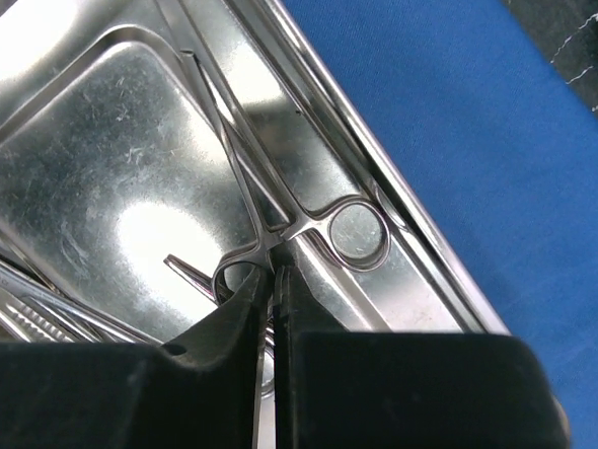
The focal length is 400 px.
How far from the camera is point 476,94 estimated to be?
140mm

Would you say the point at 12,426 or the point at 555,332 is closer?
the point at 12,426

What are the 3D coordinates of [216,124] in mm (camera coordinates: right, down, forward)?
(-29, -35, 139)

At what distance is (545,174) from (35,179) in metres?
0.186

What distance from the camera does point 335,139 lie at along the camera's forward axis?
0.141 meters

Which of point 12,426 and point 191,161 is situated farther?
point 191,161

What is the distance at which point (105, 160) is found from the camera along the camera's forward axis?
14.1 cm

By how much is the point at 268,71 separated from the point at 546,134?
0.102 metres

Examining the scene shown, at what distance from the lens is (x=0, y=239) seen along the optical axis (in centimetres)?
14.6

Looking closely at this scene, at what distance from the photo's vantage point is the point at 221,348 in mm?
73

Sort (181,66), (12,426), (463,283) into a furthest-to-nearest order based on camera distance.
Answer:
1. (463,283)
2. (181,66)
3. (12,426)

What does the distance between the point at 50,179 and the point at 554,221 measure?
0.618 ft

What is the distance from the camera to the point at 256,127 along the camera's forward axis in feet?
0.458

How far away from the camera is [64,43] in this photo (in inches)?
5.12

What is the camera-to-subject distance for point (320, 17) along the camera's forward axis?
0.132 m

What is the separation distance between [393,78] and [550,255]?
92 millimetres

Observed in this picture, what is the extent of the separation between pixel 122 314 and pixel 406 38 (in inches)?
5.75

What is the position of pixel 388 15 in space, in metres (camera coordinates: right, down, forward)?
(0.030, -0.070, 0.133)

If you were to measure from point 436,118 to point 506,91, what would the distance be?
0.026 meters

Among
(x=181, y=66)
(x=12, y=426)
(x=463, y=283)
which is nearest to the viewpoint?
(x=12, y=426)

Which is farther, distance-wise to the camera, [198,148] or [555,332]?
[555,332]

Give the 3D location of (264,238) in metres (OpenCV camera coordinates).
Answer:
(-0.013, 0.005, 0.149)

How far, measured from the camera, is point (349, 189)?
14.6 cm
